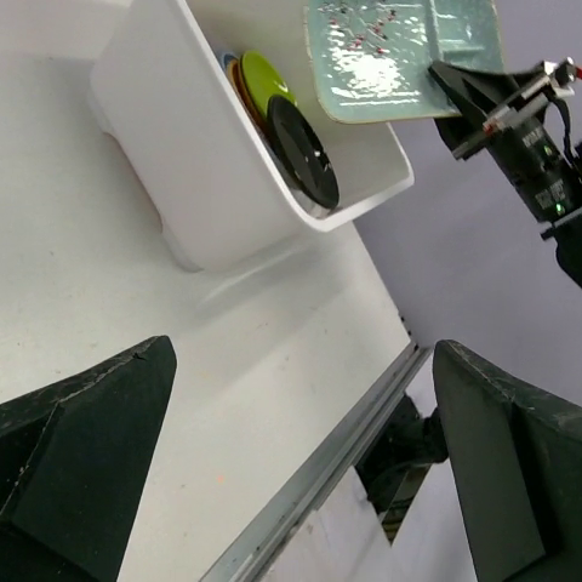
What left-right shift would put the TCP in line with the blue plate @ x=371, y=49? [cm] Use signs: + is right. 5.2
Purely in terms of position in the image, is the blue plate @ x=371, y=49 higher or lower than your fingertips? higher
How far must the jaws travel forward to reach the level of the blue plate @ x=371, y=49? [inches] 14.7
